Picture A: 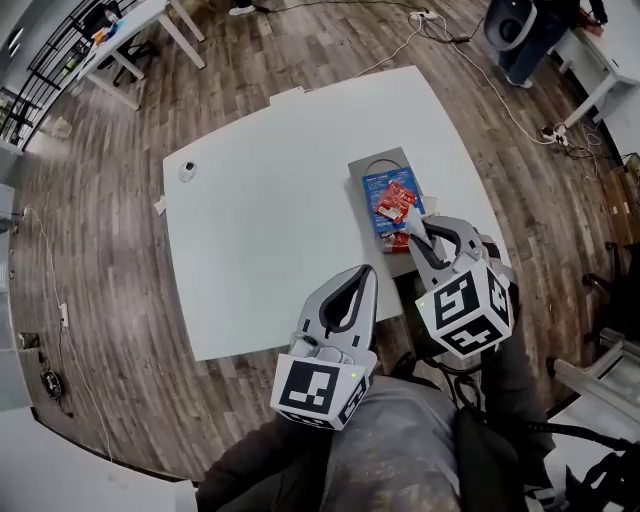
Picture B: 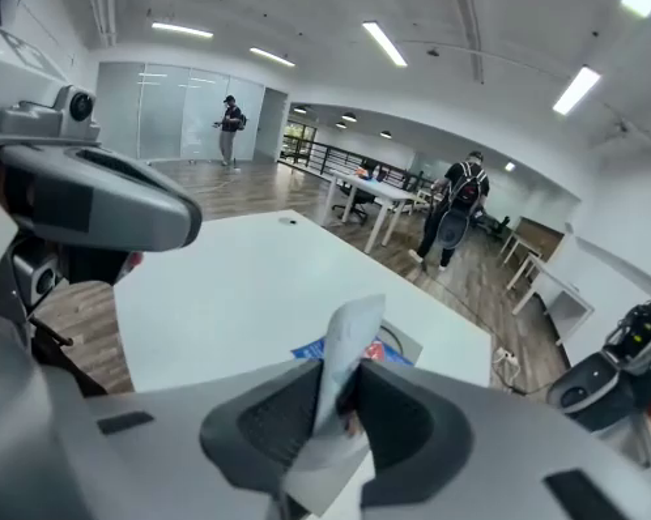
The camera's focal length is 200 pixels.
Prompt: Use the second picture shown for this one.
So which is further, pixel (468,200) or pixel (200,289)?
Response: Pixel (468,200).

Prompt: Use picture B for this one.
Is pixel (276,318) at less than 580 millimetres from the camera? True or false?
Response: True.

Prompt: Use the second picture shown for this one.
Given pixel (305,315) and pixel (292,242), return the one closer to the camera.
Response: Pixel (305,315).

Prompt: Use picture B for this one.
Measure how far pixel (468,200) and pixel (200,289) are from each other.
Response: Approximately 2482 millimetres.

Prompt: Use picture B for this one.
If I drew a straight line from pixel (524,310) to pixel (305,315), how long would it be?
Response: Approximately 3460 millimetres.

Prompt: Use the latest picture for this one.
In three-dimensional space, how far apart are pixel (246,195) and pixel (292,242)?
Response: Approximately 2883 millimetres.

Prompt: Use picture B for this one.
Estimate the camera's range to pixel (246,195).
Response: Approximately 2994 millimetres.

